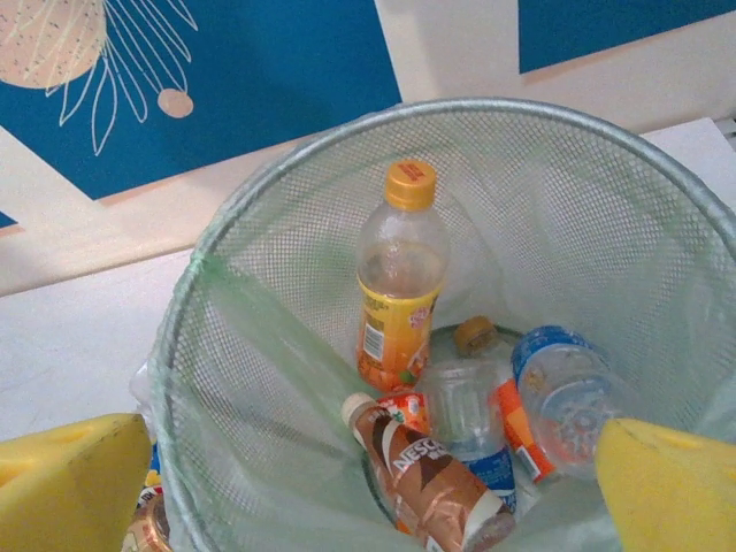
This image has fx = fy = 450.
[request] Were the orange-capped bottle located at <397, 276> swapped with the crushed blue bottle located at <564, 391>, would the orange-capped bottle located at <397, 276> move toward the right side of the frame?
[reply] Yes
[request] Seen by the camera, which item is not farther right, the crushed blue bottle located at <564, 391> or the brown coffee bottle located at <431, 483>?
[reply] The brown coffee bottle
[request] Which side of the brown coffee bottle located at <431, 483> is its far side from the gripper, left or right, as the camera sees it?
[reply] Right
